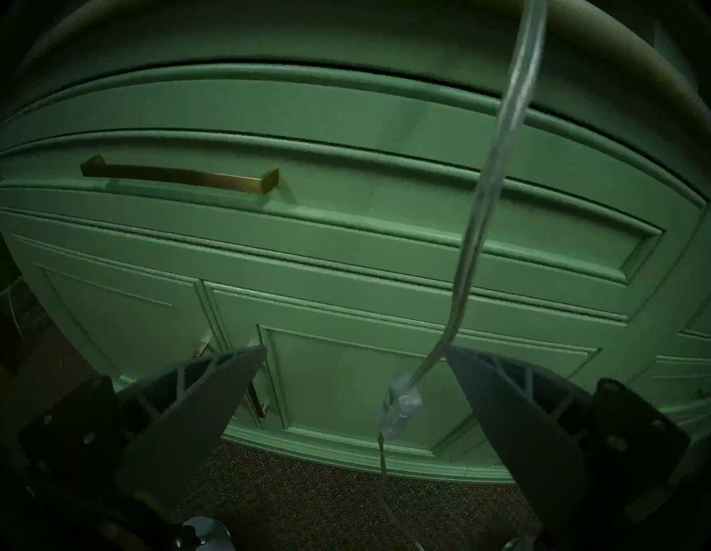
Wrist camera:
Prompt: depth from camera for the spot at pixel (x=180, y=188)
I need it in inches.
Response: 7.4 inches

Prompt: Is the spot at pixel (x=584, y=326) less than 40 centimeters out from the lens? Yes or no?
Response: Yes

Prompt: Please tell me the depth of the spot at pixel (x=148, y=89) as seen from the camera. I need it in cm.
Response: 13.7 centimeters

